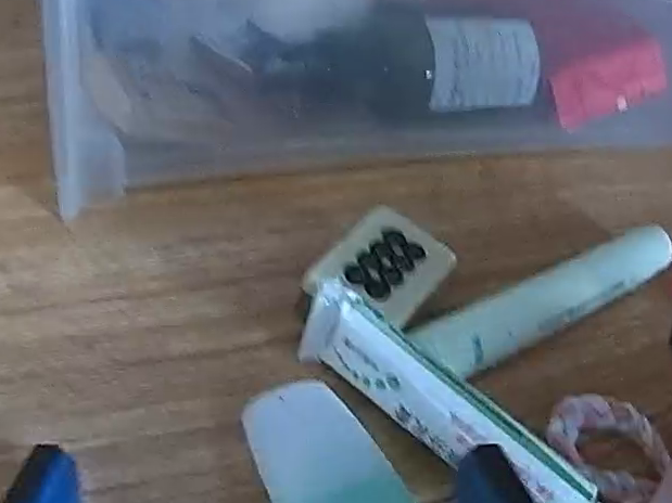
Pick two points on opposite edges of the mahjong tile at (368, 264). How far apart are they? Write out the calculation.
True size: about 2.5 cm
Edge pixels: (338, 241), (422, 304)
Apparent size = sqrt((422 - 338)^2 + (304 - 241)^2) = 105 px
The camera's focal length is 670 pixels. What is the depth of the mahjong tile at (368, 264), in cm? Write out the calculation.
Distance from the camera = focal length * true size / apparent size = 670 * 2.5 / 105 = 16.0 cm
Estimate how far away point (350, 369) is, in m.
0.143
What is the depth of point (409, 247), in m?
0.160
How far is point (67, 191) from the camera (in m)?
0.163
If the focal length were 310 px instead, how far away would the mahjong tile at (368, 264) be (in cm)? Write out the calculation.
Distance from the camera = focal length * true size / apparent size = 310 * 2.5 / 105 = 7.4 cm
